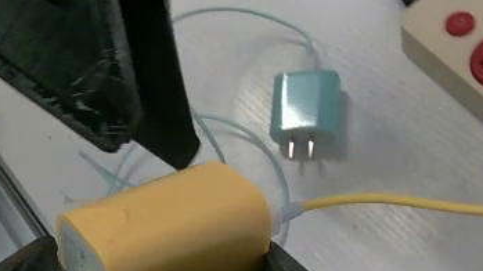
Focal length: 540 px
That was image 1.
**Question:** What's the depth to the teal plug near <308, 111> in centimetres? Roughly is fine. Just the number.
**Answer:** 34

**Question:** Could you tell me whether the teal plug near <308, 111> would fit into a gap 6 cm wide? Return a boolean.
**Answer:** true

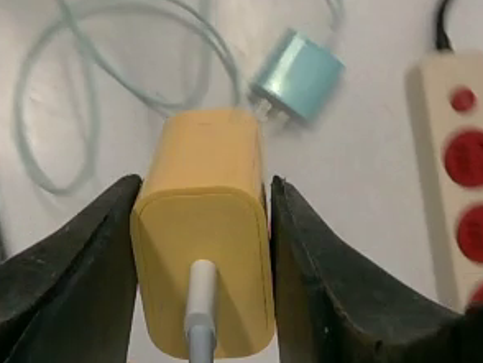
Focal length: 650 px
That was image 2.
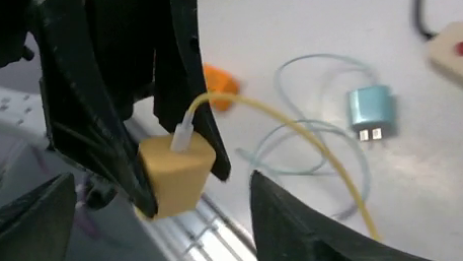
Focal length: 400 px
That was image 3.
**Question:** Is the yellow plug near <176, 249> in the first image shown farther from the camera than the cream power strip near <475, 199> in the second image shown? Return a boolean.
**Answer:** false

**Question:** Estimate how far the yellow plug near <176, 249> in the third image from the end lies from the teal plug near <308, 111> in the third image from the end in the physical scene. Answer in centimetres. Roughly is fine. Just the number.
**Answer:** 25

